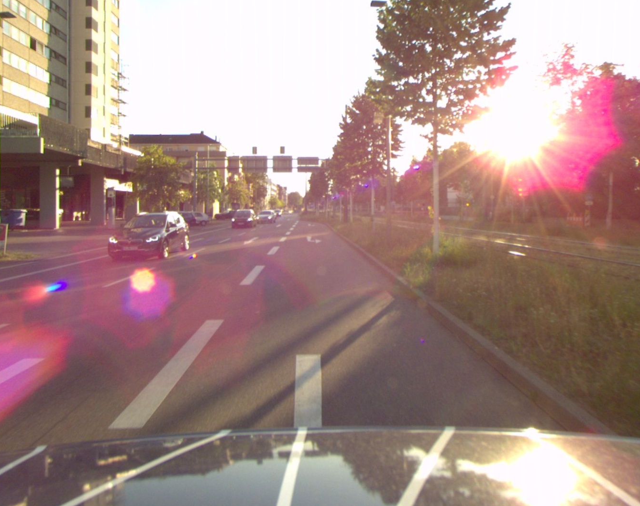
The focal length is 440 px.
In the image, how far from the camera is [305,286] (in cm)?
963

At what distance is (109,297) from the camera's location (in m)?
8.81

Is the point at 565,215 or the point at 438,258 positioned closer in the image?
the point at 438,258

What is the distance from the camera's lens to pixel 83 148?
26.7 m

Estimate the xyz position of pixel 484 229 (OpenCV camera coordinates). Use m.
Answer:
(10.36, -1.64, 28.19)

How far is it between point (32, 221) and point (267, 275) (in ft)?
88.1

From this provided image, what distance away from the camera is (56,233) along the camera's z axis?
1028 inches

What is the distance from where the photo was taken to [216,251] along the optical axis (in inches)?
686

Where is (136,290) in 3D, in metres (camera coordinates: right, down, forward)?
(-4.02, 0.79, 9.41)

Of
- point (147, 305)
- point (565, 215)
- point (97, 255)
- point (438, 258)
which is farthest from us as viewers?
point (565, 215)

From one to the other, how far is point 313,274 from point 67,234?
70.9 ft

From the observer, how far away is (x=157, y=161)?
32.3m

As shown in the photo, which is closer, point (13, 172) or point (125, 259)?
point (125, 259)

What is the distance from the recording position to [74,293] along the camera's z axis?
9.23 m

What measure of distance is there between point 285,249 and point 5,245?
10.0 meters

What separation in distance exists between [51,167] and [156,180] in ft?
24.6

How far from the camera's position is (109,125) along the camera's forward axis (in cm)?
5549

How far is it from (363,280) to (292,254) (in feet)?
19.1

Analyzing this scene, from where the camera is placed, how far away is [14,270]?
13.3 m

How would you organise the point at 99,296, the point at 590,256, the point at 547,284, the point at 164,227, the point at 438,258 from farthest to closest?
the point at 164,227 → the point at 590,256 → the point at 438,258 → the point at 99,296 → the point at 547,284

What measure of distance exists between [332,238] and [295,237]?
2.26 meters

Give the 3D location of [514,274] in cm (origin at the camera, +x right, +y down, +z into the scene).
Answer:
(380, 38, 884)

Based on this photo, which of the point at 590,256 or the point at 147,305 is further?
the point at 590,256
